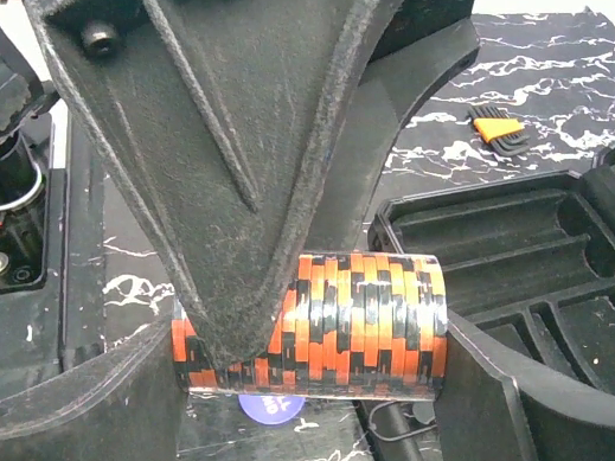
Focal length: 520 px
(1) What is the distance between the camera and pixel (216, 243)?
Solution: approximately 0.107 meters
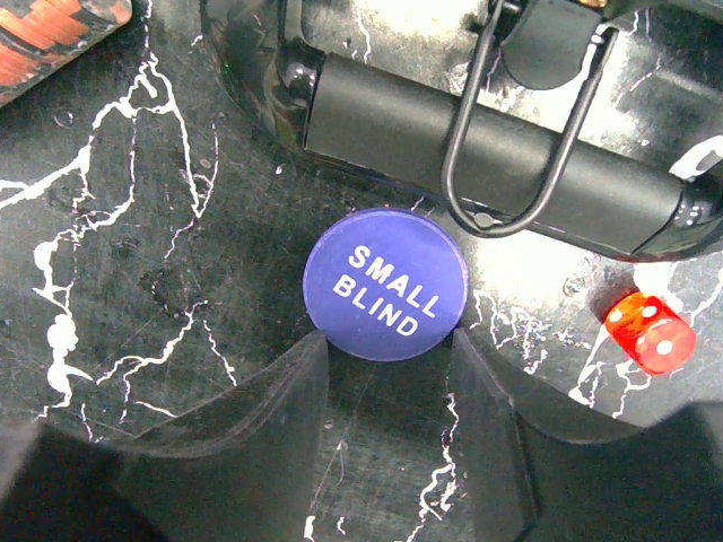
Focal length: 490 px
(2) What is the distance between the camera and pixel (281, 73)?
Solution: approximately 0.103 meters
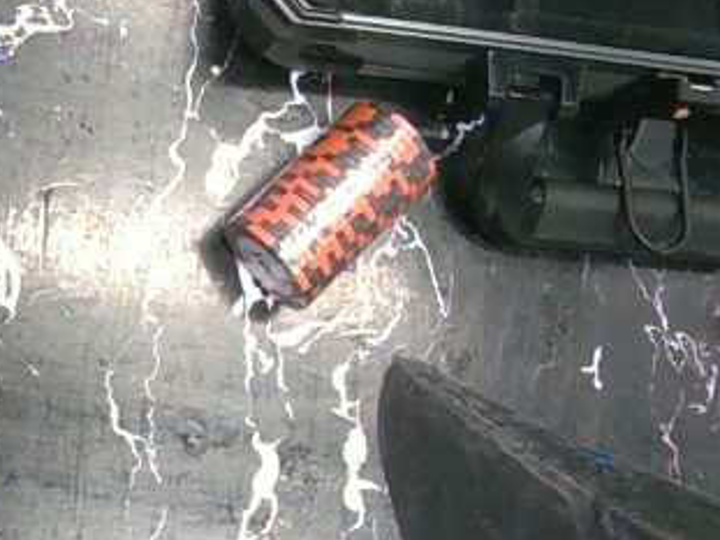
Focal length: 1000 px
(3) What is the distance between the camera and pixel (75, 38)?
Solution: approximately 0.351 meters
